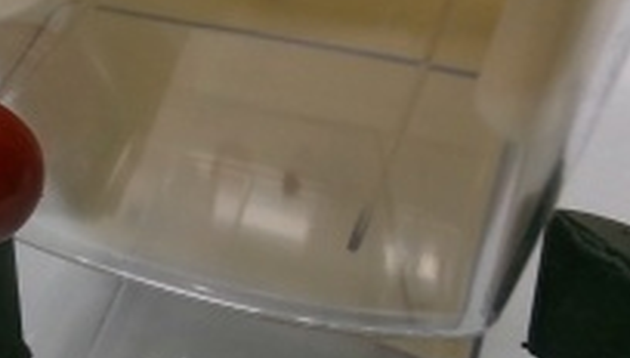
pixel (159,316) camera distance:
21.2 centimetres
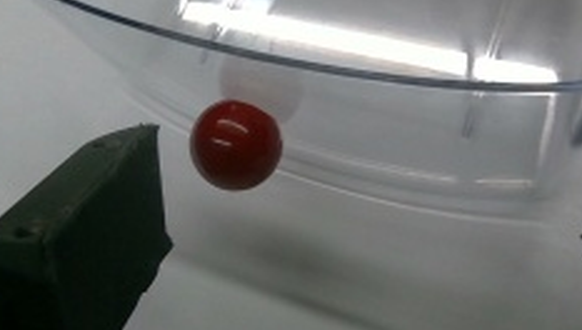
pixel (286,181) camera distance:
13.8 centimetres
